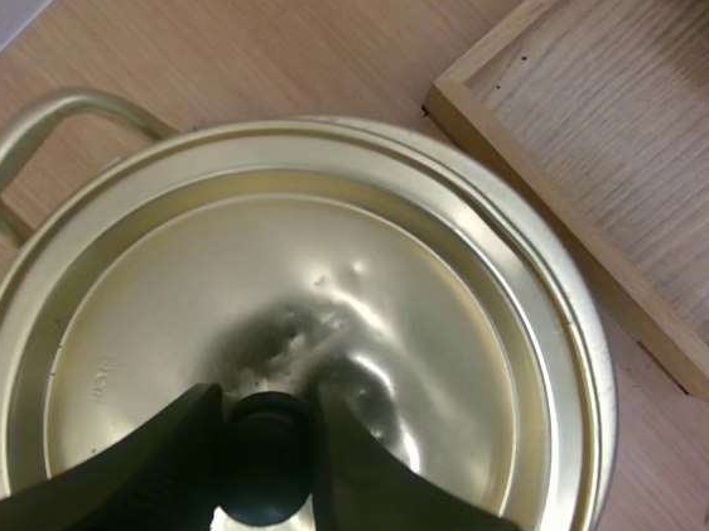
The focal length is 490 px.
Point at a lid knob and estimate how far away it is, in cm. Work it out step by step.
Pixel: (268, 466)
Opposite edges: (264, 392), (264, 526)
Apparent size = 526 - 392 = 134 px
True size ~ 3.0 cm
Distance from the camera = focal length * true size / apparent size = 490 * 3.0 / 134 = 11.0 cm
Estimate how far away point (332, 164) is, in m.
0.135
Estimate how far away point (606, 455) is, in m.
0.132
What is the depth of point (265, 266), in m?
0.137
